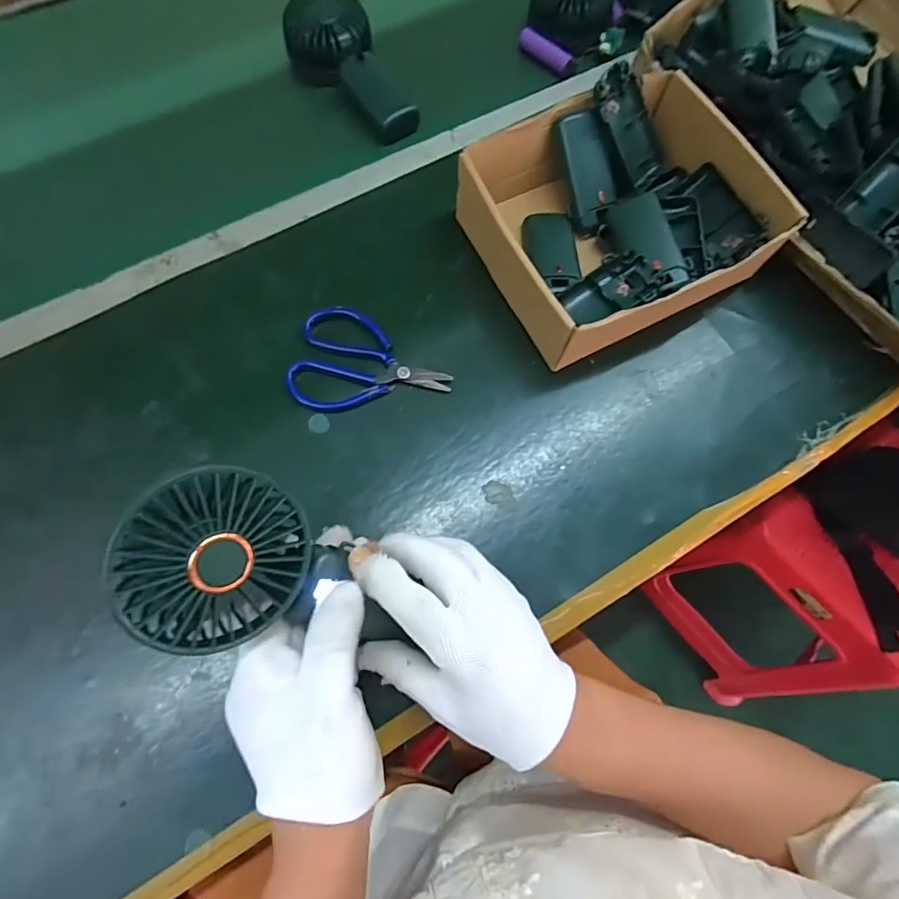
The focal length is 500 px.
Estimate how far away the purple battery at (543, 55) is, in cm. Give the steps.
Edge pixels: (519, 34), (574, 72)
Physical span ≈ 7.0 cm
Span in the image = √((574 − 519)² + (72 − 34)²) = 67 px
Distance from the camera = focal length × physical span ÷ span in the image = 500 × 7.0 ÷ 67 = 52.2 cm
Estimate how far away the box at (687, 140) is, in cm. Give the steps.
Edge pixels: (488, 270), (750, 143)
Physical span ≈ 24.2 cm
Span in the image = √((750 − 488)² + (270 − 143)²) = 291 px
Distance from the camera = focal length × physical span ÷ span in the image = 500 × 24.2 ÷ 291 = 41.6 cm
